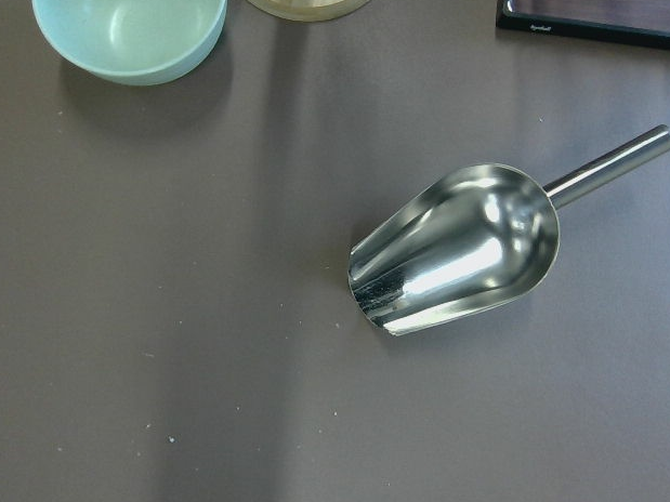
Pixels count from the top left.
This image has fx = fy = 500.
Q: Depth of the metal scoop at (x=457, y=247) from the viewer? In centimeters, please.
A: 34.8 cm
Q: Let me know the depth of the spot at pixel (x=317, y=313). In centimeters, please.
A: 36.9 cm
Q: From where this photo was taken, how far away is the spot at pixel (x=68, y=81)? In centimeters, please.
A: 39.3 cm
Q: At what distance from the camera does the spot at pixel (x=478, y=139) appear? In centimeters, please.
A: 38.8 cm
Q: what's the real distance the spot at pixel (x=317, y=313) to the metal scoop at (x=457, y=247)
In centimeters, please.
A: 11.1 cm
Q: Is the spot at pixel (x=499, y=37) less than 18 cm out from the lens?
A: no
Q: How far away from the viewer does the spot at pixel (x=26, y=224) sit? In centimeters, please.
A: 37.7 cm
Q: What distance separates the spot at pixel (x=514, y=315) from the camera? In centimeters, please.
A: 36.9 cm
